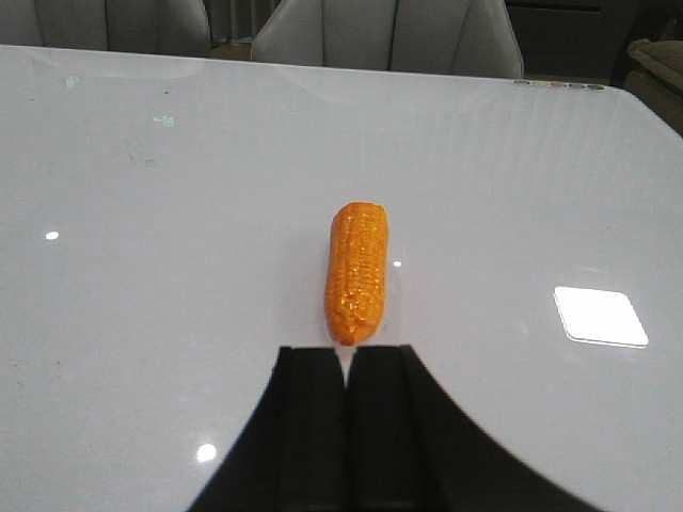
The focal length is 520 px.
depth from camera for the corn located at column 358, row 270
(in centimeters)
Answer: 33.7 cm.
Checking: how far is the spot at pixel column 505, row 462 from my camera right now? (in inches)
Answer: 3.0 in.
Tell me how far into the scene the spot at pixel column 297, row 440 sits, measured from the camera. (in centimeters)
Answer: 8.3 cm.
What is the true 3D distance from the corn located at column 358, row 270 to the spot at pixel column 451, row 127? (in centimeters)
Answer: 38.8 cm.
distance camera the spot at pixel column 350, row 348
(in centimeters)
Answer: 33.5 cm.
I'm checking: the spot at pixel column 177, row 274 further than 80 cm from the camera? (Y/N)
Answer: N.
